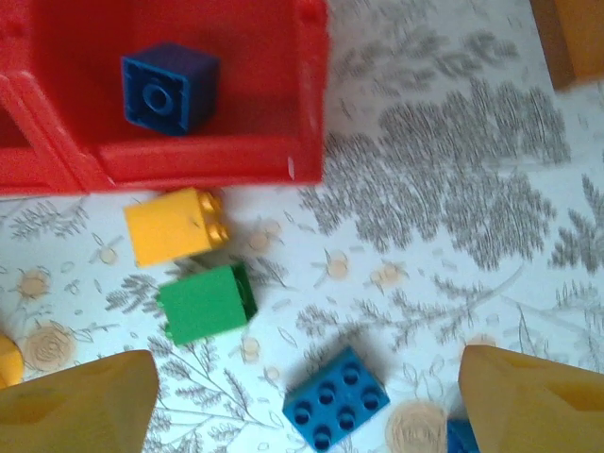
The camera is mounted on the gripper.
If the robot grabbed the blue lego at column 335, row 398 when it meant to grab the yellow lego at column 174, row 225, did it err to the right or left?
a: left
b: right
b

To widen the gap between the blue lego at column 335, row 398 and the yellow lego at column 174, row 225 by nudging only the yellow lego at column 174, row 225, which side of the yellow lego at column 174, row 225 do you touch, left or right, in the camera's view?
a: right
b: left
a

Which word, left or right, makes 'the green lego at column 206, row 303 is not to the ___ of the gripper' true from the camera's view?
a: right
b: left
a

